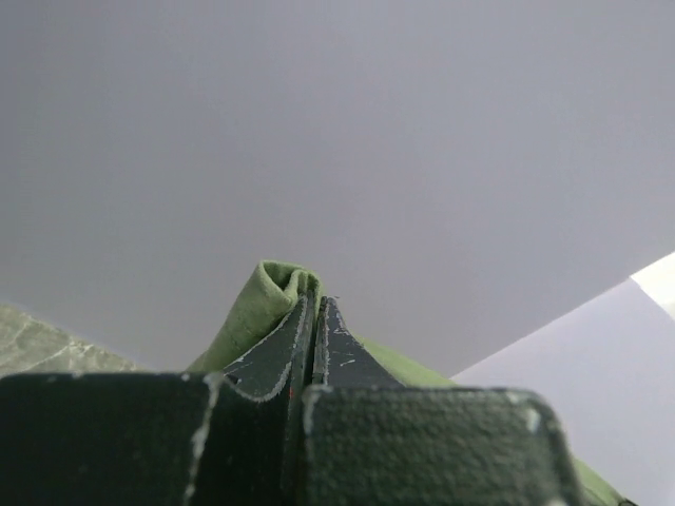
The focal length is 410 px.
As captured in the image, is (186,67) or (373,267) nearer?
(186,67)

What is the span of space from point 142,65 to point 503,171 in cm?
54.0

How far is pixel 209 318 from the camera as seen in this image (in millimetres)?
755

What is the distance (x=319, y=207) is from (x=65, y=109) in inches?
13.91

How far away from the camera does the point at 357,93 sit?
545mm

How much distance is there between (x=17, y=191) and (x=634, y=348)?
1.108 m

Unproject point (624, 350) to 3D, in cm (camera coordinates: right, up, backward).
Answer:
(59.6, -19.6, -84.1)

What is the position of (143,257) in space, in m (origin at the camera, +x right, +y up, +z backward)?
(-0.302, -0.003, -0.646)

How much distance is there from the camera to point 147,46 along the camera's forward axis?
0.470 metres

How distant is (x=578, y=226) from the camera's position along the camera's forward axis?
783 millimetres

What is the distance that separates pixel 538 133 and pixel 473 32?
7.98 inches

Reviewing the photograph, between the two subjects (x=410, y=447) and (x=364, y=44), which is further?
(x=364, y=44)

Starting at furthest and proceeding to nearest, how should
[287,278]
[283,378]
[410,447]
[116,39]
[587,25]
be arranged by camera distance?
[587,25] → [116,39] → [287,278] → [283,378] → [410,447]

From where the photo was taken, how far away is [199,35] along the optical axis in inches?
18.60

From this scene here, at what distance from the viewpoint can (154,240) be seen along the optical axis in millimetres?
631

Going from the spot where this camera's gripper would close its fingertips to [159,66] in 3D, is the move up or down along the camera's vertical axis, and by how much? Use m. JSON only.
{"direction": "up", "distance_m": 0.242}

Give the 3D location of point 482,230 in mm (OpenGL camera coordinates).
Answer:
(265, 46, -744)

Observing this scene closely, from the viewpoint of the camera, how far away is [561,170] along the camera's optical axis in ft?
2.254

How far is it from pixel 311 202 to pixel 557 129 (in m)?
0.397

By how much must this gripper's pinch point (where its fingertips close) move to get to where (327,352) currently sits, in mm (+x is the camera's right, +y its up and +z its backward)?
(4, -4, 57)

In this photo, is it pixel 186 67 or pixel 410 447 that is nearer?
pixel 410 447

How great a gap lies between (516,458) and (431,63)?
1.913ft

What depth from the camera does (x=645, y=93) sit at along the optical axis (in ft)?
2.036

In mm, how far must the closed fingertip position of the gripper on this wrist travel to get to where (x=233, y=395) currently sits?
109

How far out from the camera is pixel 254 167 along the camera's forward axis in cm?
58.7

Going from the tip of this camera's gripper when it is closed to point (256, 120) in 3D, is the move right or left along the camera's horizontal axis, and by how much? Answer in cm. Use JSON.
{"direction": "left", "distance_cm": 9.9}

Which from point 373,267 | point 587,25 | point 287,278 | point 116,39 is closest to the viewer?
point 287,278
